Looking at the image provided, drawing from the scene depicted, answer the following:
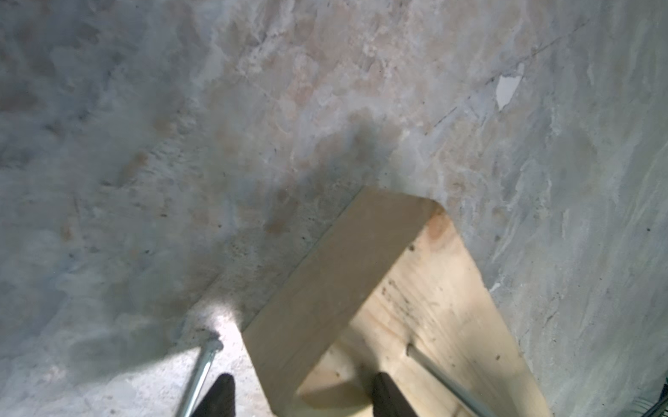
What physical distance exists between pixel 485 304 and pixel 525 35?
13.3 centimetres

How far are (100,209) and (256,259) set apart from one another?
5.2 cm

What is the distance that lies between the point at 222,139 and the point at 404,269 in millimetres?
70

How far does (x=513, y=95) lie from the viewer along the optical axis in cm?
16.8

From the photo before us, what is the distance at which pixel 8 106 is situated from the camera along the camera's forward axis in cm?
6.4

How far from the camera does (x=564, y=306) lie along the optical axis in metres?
0.260

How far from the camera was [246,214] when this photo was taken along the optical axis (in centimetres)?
10.1

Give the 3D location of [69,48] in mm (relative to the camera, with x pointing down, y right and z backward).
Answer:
(-39, -69, -69)

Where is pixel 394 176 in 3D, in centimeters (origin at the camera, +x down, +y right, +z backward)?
(-1.3, 2.6, -13.5)

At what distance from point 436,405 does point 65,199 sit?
139mm

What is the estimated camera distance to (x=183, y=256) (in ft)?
0.303

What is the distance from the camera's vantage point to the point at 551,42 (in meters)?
0.176

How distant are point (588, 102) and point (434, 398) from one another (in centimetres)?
20.9

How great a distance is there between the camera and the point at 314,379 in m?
0.079

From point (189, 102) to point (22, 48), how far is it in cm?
3.9

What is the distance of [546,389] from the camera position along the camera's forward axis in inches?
11.02

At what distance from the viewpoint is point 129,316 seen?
0.283ft

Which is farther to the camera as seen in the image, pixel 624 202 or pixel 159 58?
pixel 624 202

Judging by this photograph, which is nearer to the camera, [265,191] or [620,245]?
[265,191]

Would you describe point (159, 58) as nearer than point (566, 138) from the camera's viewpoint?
Yes

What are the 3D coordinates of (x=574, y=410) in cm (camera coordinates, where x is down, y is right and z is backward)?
(20.5, 25.6, -33.2)

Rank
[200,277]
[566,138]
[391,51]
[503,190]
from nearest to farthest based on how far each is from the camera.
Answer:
[200,277] < [391,51] < [503,190] < [566,138]

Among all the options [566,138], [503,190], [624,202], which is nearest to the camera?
[503,190]
